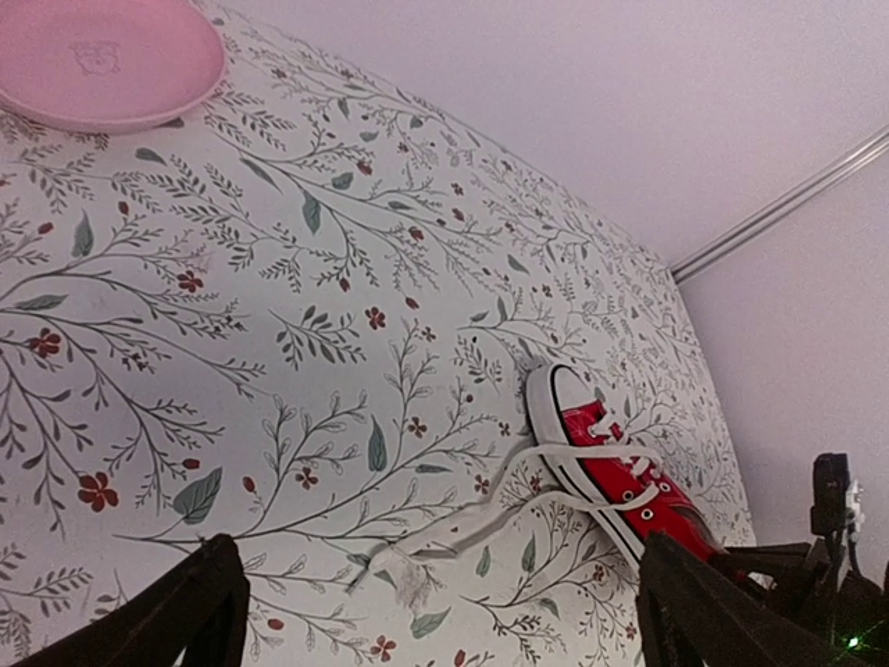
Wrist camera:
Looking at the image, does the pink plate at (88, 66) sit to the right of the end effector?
No.
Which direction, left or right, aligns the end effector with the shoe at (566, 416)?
Confirmed: right.
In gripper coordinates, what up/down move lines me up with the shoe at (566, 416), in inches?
Shift 5.3 inches down.
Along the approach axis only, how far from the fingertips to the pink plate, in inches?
9.1 inches in the pointing direction.
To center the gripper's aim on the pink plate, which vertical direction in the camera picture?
Direction: up.
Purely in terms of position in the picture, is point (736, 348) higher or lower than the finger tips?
Point (736, 348) is higher in the picture.
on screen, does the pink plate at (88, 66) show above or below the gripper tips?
The pink plate at (88, 66) appears above the gripper tips in the shot.
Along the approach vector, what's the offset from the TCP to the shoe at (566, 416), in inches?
9.4 inches ahead.
